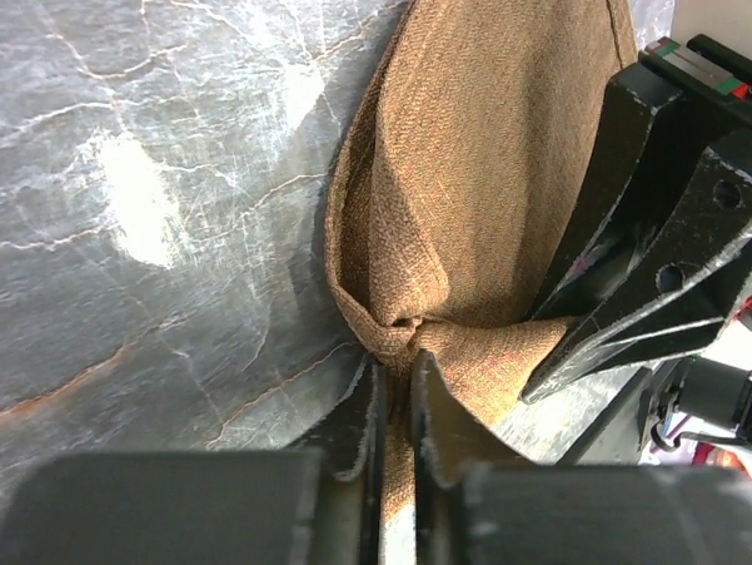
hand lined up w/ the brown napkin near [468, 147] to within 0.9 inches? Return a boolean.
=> False
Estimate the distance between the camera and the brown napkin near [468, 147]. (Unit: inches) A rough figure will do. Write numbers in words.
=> Six inches
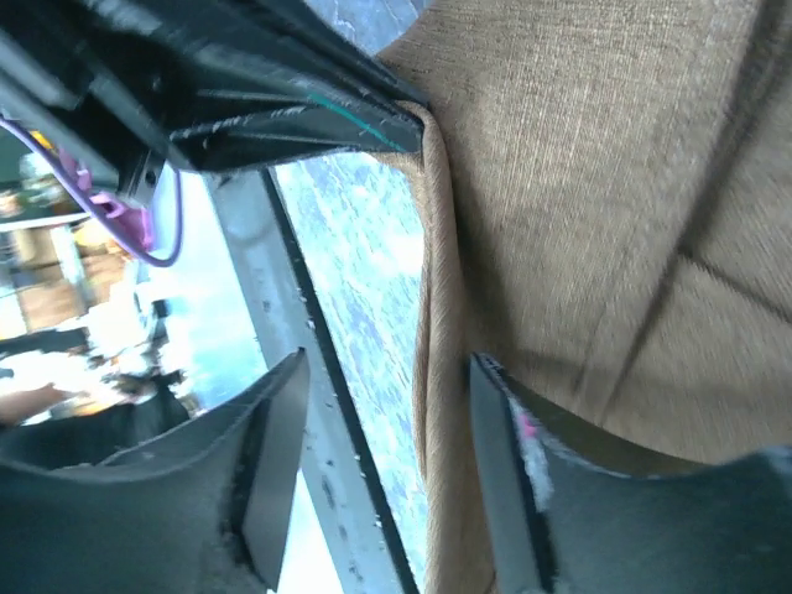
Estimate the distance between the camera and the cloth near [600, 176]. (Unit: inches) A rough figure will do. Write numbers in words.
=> Five inches
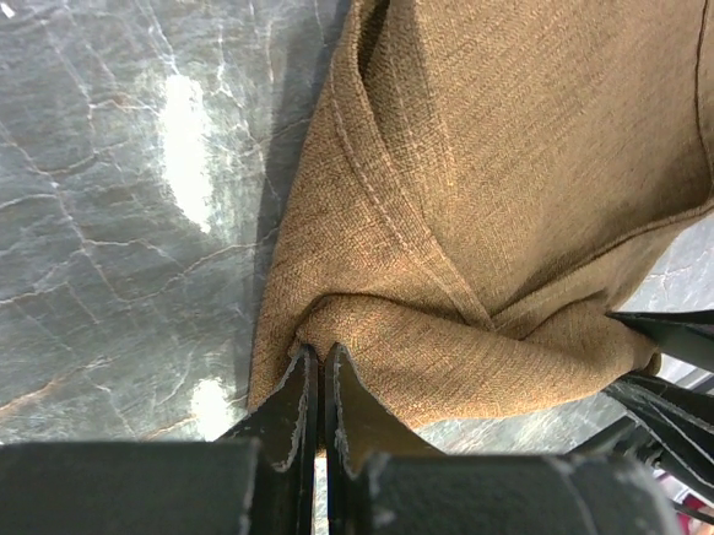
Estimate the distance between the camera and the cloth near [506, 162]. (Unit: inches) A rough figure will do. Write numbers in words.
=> Seven inches
